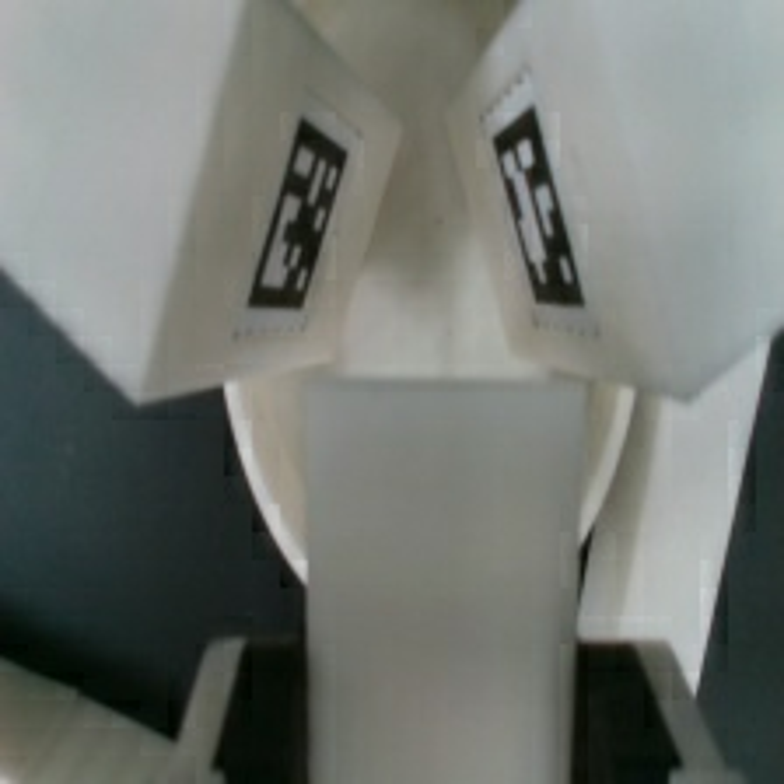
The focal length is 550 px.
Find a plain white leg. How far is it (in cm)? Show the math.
Pixel: (439, 491)
Opposite edges: (309, 581), (575, 581)
Size in pixels = 575 - 309 = 266 px
True size: about 3.6 cm
Depth = focal length * true size / size in pixels = 550 * 3.6 / 266 = 7.4 cm
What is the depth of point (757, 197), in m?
0.065
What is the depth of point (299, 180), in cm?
9.4
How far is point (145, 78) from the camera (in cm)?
7.0
